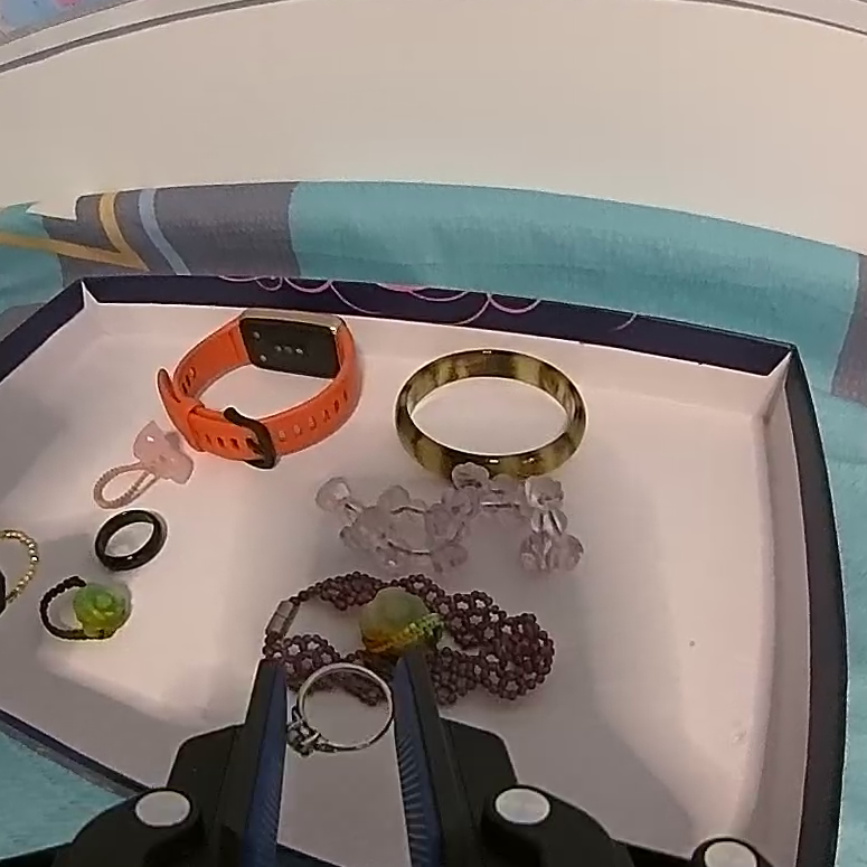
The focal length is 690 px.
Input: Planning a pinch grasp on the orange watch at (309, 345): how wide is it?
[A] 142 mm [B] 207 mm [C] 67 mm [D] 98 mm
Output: [C] 67 mm
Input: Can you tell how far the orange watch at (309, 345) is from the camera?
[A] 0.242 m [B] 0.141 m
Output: [A] 0.242 m
